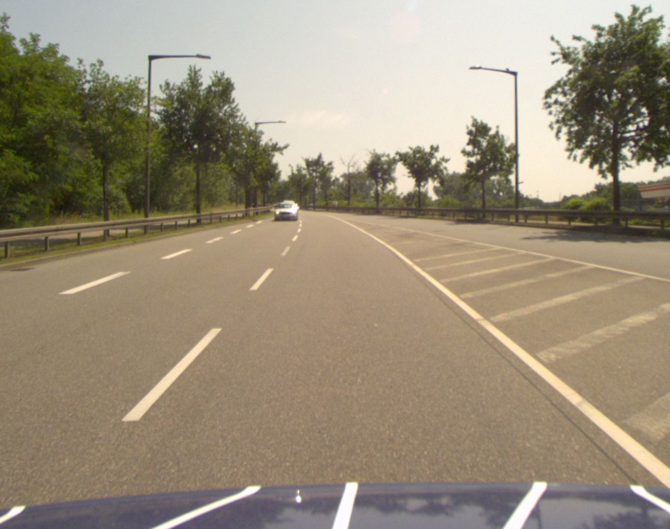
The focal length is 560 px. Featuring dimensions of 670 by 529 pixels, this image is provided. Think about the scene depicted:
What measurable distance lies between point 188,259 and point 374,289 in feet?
26.4

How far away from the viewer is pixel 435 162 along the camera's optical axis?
4727 centimetres

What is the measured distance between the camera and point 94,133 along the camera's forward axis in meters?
21.0

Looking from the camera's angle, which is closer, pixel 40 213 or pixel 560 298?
pixel 560 298

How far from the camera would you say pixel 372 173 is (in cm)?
5941

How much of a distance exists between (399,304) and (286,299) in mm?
2115

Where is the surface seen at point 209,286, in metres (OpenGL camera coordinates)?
(-2.50, -0.41, -11.40)

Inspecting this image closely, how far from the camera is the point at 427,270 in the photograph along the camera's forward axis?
42.3 feet

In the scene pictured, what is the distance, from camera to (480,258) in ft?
48.1

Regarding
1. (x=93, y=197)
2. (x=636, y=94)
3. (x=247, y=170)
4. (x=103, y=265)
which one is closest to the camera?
(x=103, y=265)

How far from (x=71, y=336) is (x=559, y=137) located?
76.1 ft

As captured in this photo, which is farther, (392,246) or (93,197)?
(93,197)

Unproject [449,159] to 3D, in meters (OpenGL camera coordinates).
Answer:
(9.90, 9.05, -46.65)

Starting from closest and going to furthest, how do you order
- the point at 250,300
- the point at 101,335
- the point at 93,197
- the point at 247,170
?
the point at 101,335 < the point at 250,300 < the point at 93,197 < the point at 247,170

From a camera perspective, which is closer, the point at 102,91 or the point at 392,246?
the point at 392,246

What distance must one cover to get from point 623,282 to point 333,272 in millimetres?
5961

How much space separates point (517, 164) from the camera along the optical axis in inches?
1185

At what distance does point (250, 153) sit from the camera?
4340cm

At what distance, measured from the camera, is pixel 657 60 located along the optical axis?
20.0 meters

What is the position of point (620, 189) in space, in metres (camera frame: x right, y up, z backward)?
(12.02, 3.20, -22.72)

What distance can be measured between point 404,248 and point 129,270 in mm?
8314

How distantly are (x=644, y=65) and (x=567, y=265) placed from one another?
12.7 metres

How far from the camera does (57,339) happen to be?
24.5ft
